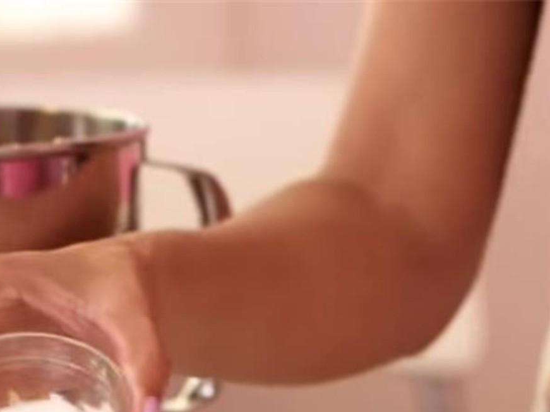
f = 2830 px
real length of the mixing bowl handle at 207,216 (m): 0.1
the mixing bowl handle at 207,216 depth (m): 1.3
